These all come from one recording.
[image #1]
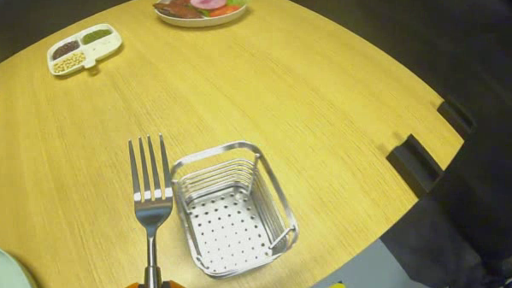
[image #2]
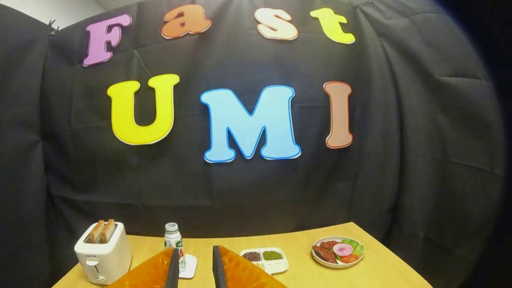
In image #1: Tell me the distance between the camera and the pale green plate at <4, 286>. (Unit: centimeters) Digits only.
18.1
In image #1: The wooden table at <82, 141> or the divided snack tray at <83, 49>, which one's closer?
wooden table
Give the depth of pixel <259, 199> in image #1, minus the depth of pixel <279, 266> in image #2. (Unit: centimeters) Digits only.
-33.3
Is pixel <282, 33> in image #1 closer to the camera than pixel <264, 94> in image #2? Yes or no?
yes
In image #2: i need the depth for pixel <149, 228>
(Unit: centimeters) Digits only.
77.1
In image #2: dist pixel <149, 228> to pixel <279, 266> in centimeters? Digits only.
58.4
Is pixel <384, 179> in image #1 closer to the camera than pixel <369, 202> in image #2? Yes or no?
yes
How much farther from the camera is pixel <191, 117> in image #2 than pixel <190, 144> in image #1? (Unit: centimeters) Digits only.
47.2
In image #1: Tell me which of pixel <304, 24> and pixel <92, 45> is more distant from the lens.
pixel <304, 24>
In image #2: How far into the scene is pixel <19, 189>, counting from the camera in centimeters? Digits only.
48.1
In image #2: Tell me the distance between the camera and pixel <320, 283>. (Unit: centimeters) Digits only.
50.8
